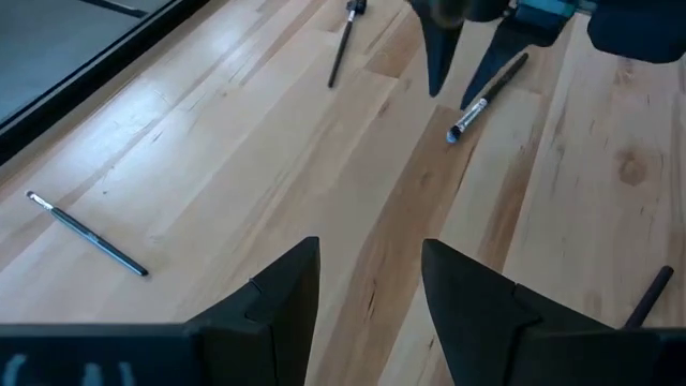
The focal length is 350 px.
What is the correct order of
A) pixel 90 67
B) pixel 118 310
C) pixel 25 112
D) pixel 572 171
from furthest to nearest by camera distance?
pixel 90 67 > pixel 25 112 > pixel 572 171 > pixel 118 310

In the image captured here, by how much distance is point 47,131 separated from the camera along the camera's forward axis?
32.0 cm

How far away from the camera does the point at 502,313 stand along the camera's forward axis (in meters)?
0.064

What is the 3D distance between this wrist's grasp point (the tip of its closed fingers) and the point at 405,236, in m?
0.134

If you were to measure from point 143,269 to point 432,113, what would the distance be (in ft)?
0.835

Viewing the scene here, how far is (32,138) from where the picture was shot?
0.314 m

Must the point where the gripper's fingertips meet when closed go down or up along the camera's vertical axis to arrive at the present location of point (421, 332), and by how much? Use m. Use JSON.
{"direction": "down", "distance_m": 0.061}

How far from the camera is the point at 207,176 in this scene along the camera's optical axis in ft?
0.916

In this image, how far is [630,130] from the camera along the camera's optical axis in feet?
0.906

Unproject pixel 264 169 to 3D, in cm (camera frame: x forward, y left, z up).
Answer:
(27.9, 6.5, 2.1)

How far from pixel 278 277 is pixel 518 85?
316mm

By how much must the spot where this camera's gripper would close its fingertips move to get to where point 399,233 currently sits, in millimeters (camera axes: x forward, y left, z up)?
(131, -27, -6)

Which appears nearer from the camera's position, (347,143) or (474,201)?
(474,201)

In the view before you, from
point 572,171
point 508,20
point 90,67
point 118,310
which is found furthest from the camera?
point 90,67

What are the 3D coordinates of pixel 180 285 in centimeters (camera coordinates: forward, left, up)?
(23.0, 11.0, -5.9)

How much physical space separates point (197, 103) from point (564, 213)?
32.1 cm

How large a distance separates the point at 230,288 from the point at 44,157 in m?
0.225

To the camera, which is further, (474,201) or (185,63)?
(185,63)

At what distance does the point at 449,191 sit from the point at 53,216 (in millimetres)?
305

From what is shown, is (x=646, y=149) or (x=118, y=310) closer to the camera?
(x=118, y=310)

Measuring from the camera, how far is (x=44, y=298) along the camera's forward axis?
23.1 cm

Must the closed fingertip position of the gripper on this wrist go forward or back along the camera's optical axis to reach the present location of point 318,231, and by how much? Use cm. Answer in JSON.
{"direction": "forward", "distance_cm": 13.6}

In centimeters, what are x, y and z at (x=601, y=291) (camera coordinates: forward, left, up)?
(21.0, -15.7, -5.8)

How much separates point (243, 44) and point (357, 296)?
11.82 inches

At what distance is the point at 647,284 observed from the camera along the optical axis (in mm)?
210

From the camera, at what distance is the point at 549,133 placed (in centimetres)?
28.0

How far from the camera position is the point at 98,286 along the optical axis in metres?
0.233
